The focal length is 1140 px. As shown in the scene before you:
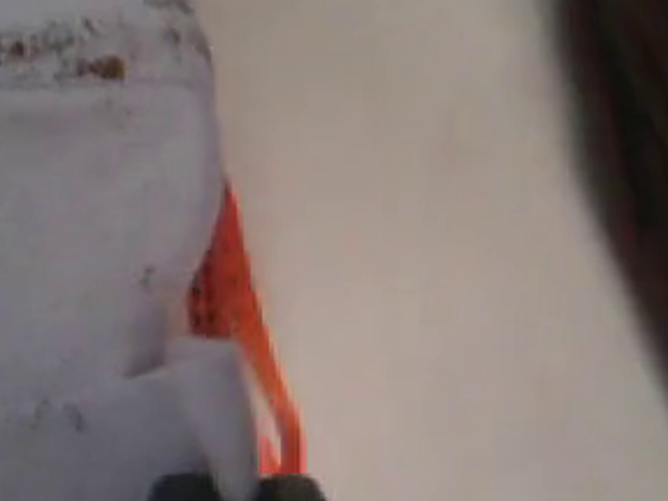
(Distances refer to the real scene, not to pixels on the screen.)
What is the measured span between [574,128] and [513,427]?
63 millimetres

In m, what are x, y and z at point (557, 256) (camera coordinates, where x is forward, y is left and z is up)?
(0.213, -0.040, -0.001)

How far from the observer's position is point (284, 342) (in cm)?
19.2

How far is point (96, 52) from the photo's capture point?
6.82 inches

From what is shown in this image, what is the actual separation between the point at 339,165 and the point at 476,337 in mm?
39

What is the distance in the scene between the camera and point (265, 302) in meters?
0.194

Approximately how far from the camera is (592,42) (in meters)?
0.228

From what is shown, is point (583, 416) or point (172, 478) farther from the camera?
point (583, 416)

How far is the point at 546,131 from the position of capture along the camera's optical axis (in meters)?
0.224

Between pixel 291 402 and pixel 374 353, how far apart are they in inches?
0.70

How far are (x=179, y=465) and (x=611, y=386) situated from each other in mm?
98

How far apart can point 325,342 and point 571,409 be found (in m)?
0.044

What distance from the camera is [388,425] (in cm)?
19.1

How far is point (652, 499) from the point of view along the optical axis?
0.647 ft

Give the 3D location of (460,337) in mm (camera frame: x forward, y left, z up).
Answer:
(201, -22, -15)

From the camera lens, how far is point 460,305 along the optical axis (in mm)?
204

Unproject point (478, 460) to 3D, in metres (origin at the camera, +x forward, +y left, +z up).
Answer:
(0.193, -0.024, -0.035)

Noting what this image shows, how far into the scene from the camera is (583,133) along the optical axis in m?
0.226

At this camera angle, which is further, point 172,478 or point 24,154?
point 24,154
